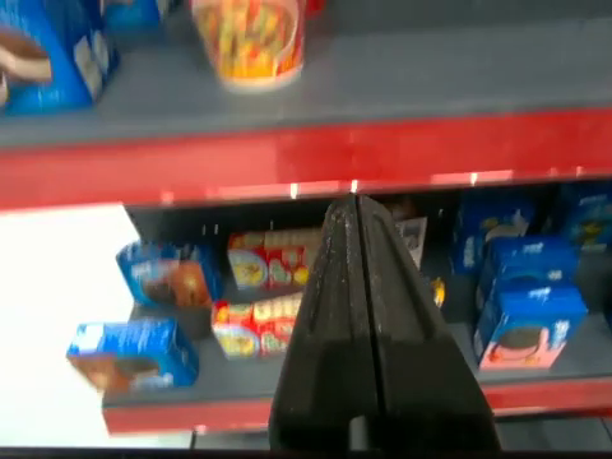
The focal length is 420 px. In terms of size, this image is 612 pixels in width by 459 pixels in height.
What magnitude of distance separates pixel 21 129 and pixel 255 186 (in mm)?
158

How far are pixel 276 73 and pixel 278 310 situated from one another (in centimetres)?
33.3

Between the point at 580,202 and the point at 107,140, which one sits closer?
the point at 107,140

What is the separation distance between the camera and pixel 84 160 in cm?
26.5

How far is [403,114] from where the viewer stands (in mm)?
253

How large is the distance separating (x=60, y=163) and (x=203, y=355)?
0.406 metres

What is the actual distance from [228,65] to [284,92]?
42mm

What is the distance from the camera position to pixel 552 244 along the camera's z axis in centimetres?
52.4

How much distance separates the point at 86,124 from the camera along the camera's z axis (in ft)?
0.900

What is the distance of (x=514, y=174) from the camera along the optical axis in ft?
0.858

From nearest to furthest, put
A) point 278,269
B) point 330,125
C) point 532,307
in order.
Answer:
point 330,125 < point 532,307 < point 278,269

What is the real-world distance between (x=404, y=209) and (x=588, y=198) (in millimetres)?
274

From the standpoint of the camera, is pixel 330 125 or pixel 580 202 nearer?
pixel 330 125

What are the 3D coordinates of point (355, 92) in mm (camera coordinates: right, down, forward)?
(32, -89, 272)

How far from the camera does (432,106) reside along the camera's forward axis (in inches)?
10.03

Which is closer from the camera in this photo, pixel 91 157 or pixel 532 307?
pixel 91 157

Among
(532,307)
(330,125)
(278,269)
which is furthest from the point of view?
(278,269)

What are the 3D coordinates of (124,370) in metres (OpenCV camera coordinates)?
(-0.234, 0.183, 0.547)

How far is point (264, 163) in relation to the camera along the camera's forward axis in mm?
264

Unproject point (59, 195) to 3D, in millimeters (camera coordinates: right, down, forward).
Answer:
(-158, -22, 275)

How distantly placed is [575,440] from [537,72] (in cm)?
85.6

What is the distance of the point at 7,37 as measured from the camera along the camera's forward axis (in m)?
0.256

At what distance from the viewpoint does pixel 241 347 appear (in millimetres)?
574
